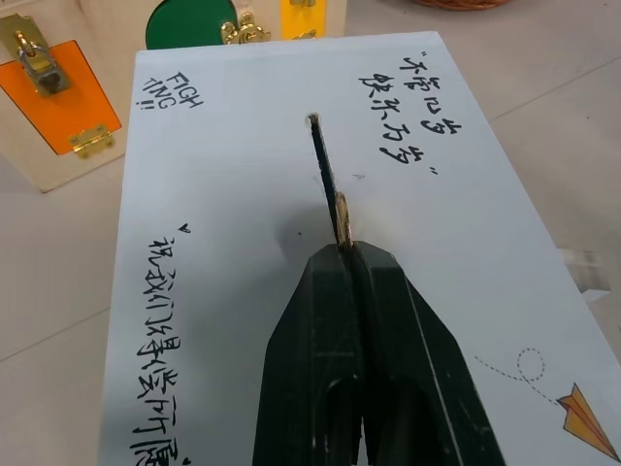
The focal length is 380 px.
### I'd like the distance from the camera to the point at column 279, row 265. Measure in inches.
4.2in

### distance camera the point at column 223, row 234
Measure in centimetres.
11.3cm

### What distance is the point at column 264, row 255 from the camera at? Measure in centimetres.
11.0cm

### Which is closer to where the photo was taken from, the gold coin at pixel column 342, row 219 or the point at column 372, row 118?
the gold coin at pixel column 342, row 219

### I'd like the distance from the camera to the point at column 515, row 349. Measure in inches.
4.0in

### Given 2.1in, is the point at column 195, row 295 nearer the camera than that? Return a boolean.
false

